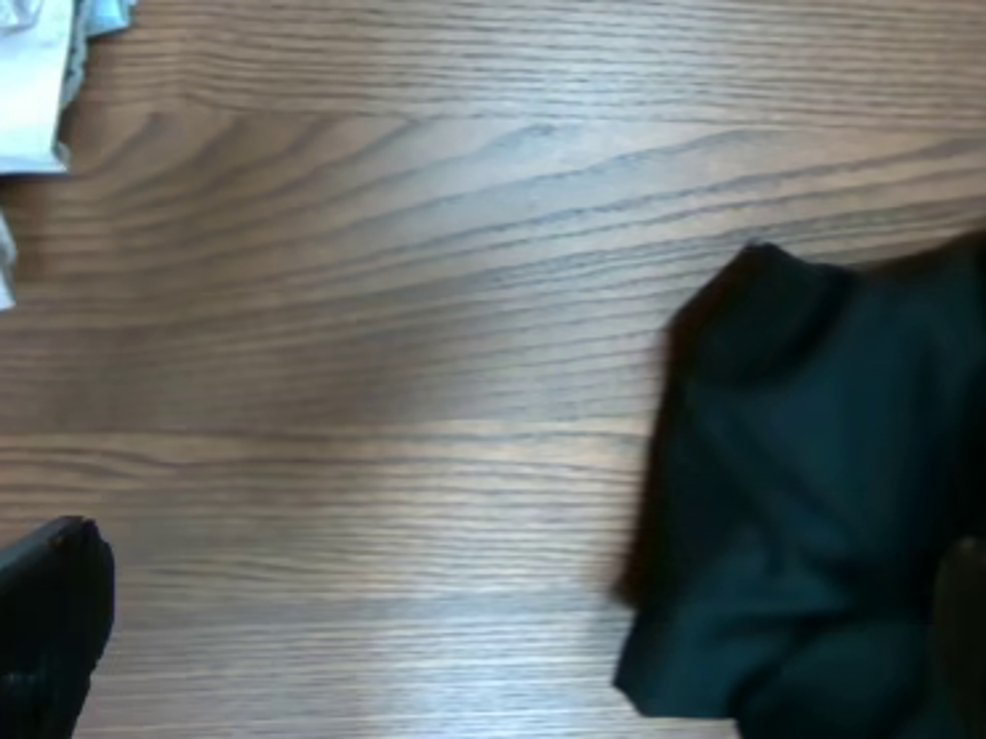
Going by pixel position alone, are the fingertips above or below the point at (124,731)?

above

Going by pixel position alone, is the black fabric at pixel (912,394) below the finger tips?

no

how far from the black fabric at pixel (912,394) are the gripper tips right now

11.5 in

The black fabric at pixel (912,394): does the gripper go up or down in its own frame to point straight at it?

down

